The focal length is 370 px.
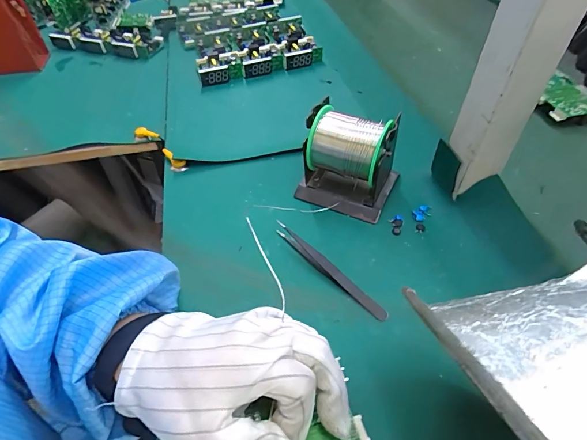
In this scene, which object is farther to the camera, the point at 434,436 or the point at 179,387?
the point at 434,436

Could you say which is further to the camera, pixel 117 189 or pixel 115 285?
pixel 117 189

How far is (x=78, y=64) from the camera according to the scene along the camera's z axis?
687 mm

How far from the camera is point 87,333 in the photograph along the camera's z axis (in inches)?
9.36

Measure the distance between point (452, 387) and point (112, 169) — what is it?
0.63m

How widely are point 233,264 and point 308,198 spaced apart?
0.11m

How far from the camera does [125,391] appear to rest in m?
0.22

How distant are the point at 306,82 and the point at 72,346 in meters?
0.48

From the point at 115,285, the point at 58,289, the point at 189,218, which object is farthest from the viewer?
the point at 189,218

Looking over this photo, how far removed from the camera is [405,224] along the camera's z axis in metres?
0.37

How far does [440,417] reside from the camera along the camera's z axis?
0.821 ft

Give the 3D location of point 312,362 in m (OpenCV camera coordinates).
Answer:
(0.011, 0.085, 0.218)

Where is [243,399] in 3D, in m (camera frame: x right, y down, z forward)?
(-0.027, 0.098, 0.200)

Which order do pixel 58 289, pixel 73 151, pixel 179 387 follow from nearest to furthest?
pixel 179 387 < pixel 58 289 < pixel 73 151

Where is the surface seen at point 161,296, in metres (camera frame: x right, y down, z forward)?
(-0.109, 0.064, 0.302)

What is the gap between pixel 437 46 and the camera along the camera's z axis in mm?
631

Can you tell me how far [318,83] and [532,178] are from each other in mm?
319

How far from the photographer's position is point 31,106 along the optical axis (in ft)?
2.20

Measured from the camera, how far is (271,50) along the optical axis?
615 millimetres

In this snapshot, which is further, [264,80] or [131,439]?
[264,80]

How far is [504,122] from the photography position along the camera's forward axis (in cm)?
30.1

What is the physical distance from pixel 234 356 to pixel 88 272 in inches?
5.35

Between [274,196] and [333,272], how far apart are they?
0.400 ft
